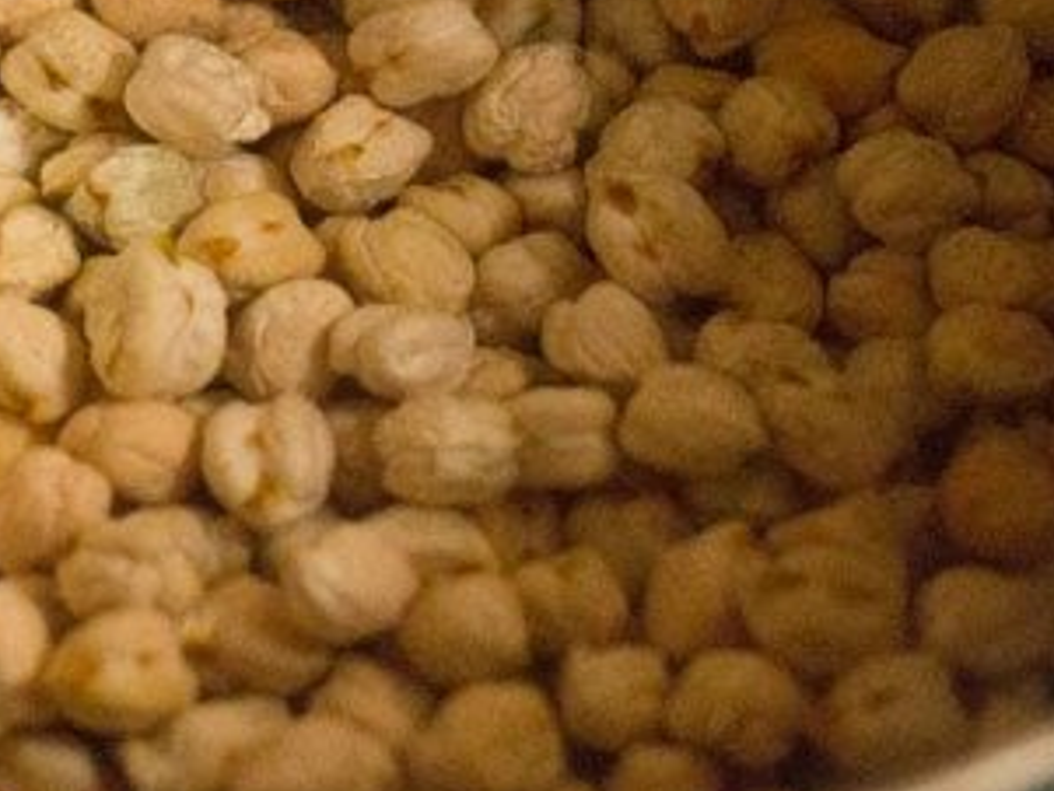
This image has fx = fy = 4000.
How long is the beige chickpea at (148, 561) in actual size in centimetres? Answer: 1.2
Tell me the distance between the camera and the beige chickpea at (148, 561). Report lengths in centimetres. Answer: 25.6
